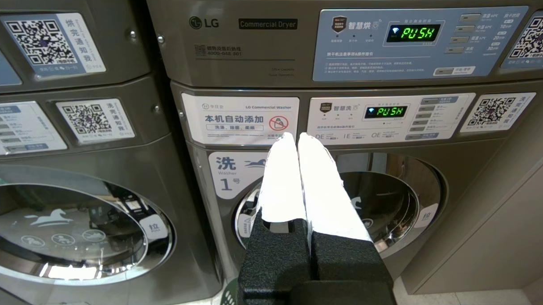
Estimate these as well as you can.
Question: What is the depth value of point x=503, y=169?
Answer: roughly 66.9 centimeters

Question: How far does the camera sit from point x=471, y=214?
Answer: roughly 79.1 centimeters

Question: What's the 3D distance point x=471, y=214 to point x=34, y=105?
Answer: roughly 100.8 centimeters

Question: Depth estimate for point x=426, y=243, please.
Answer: roughly 95.3 centimeters

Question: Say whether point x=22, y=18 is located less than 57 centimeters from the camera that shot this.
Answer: yes

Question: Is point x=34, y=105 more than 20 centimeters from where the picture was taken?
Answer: yes

